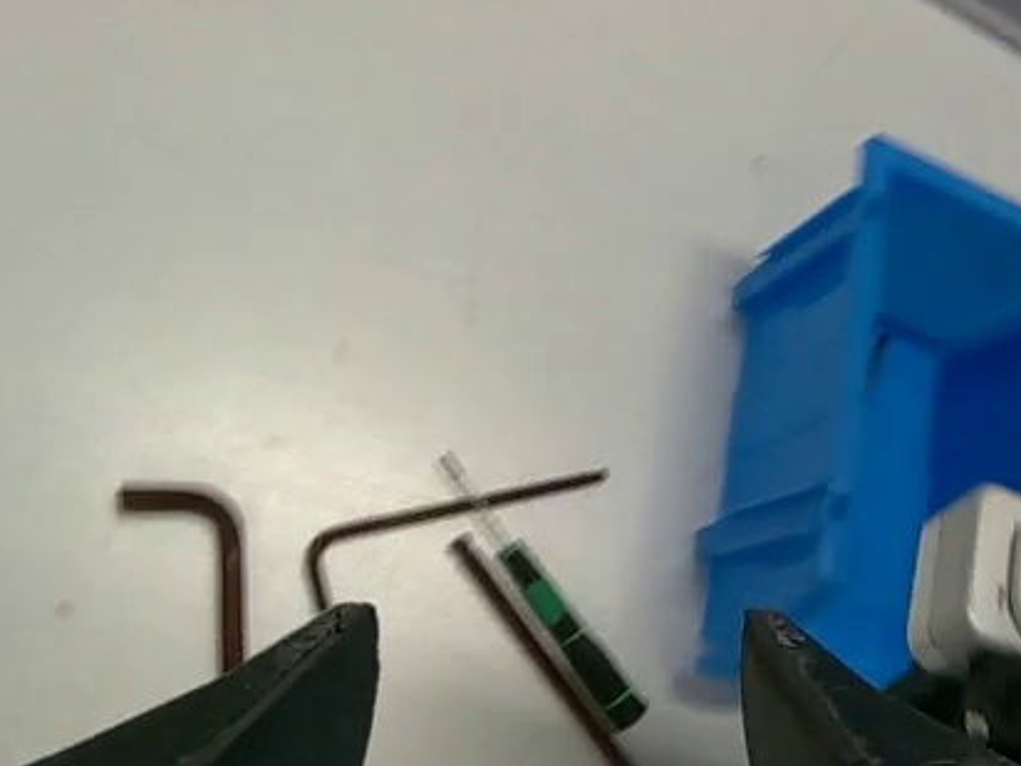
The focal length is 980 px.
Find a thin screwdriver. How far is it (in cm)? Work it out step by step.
Pixel: (586, 653)
Endpoints: (441, 460), (635, 723)
Apparent size = √((635 - 441)² + (723 - 460)²) = 327 px
Real size ≈ 14.8 cm
Depth = focal length × real size / apparent size = 980 × 14.8 / 327 = 44.4 cm
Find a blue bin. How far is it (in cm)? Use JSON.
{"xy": [947, 343], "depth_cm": 55.1}
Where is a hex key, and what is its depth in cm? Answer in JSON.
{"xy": [464, 549], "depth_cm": 43.2}
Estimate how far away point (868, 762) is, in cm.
8.6
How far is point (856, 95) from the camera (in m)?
0.57
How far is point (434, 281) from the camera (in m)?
0.45
